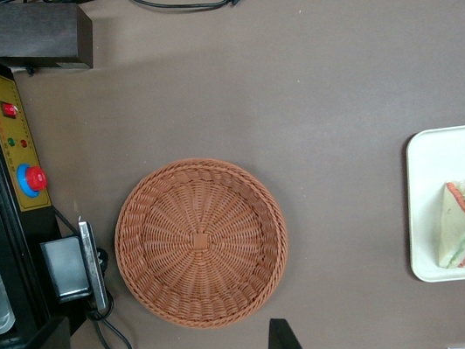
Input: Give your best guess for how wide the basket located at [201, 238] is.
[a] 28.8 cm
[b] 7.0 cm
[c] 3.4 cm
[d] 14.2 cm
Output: [a] 28.8 cm
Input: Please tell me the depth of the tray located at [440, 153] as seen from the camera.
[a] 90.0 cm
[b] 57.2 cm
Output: [b] 57.2 cm
